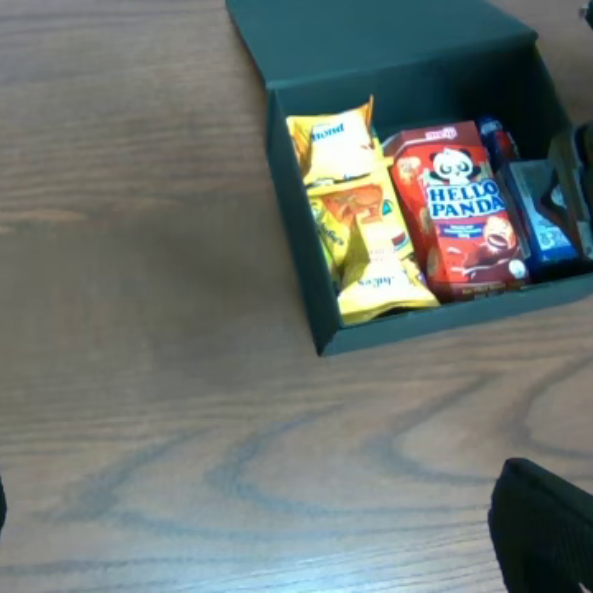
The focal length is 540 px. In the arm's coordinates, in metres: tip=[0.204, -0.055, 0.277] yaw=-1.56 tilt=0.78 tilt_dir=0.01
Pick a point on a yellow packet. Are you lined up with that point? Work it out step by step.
Yellow packet: pixel (331, 139)
Spot straight below the gripper: (241, 479)
Offset right in the picture: about 0.061 m
Offset up in the picture: about 0.225 m
Picture right, in the arm's axes = (cos(yaw), sin(yaw)) = (cos(-1.56), sin(-1.56)) = (0.011, -1.000)
Picture up, in the arm's axes = (-sin(yaw), cos(yaw)) = (1.000, 0.011)
Move = offset right * picture right + offset up * picture up = 0.061 * (0.011, -1.000) + 0.225 * (1.000, 0.011) = (0.226, -0.059) m
New position = tip + move = (0.204, -0.055) + (0.226, -0.059) = (0.430, -0.114) m
Length of the move = sqrt(0.226^2 + (-0.059)^2) = 0.234 m
Lined up (within 0.02 m)? 0.234 >= 0.02, so no
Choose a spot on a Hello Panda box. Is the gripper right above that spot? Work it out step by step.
Hello Panda box: pixel (453, 205)
Spot straight below the gripper: (241, 479)
Offset right in the picture: about 0.147 m
Offset up in the picture: about 0.182 m
Picture right, in the arm's axes = (cos(yaw), sin(yaw)) = (cos(-1.56), sin(-1.56)) = (0.011, -1.000)
Picture up, in the arm's axes = (-sin(yaw), cos(yaw)) = (1.000, 0.011)
Move = offset right * picture right + offset up * picture up = 0.147 * (0.011, -1.000) + 0.182 * (1.000, 0.011) = (0.184, -0.145) m
New position = tip + move = (0.204, -0.055) + (0.184, -0.145) = (0.388, -0.200) m
Length of the move = sqrt(0.184^2 + (-0.145)^2) = 0.234 m
Lined up (within 0.02 m)? 0.234 >= 0.02, so no
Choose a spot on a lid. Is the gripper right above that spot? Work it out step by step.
Lid: pixel (313, 38)
Spot straight below the gripper: (241, 479)
Offset right in the picture: about 0.053 m
Offset up in the picture: about 0.318 m
Picture right, in the arm's axes = (cos(yaw), sin(yaw)) = (cos(-1.56), sin(-1.56)) = (0.011, -1.000)
Picture up, in the arm's axes = (-sin(yaw), cos(yaw)) = (1.000, 0.011)
Move = offset right * picture right + offset up * picture up = 0.053 * (0.011, -1.000) + 0.318 * (1.000, 0.011) = (0.319, -0.050) m
New position = tip + move = (0.204, -0.055) + (0.319, -0.050) = (0.523, -0.105) m
Length of the move = sqrt(0.319^2 + (-0.050)^2) = 0.323 m
Lined up (within 0.02 m)? 0.323 >= 0.02, so no
